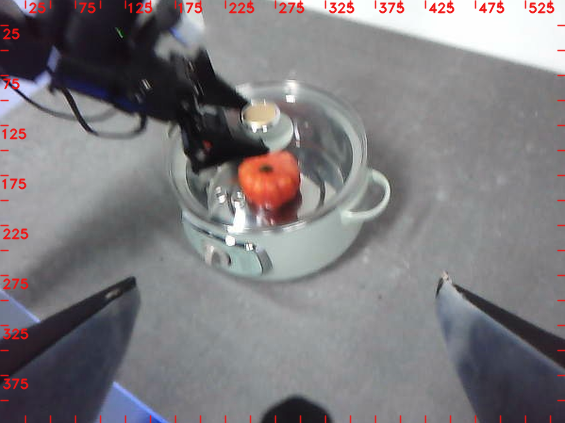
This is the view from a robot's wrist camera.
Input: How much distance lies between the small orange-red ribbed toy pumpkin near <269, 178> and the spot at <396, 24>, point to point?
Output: 512 mm
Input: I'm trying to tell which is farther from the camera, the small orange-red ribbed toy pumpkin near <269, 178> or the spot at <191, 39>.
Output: the small orange-red ribbed toy pumpkin near <269, 178>
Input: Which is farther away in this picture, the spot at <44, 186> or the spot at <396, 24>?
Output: the spot at <396, 24>
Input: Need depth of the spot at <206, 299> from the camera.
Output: 555 mm
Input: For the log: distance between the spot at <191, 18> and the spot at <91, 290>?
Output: 381 mm
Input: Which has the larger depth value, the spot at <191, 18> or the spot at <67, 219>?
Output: the spot at <67, 219>
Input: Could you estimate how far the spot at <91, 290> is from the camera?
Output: 577 mm
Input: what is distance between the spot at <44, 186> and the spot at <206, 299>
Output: 349 mm
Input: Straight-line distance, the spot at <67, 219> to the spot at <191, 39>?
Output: 386 mm
